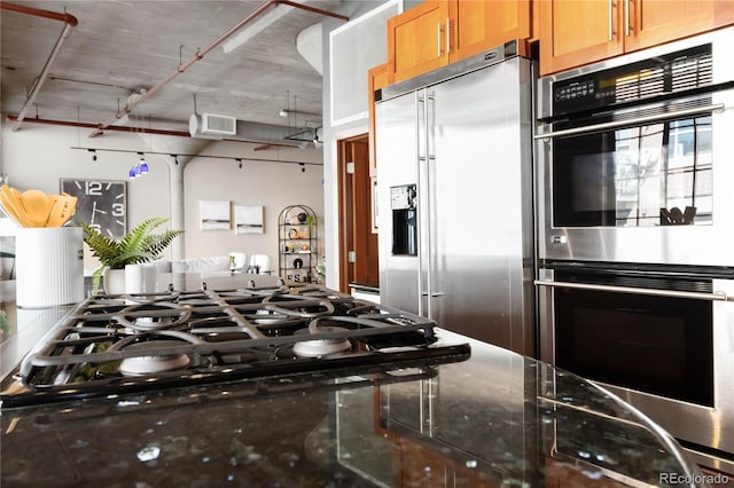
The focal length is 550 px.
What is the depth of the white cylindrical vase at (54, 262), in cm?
168.8
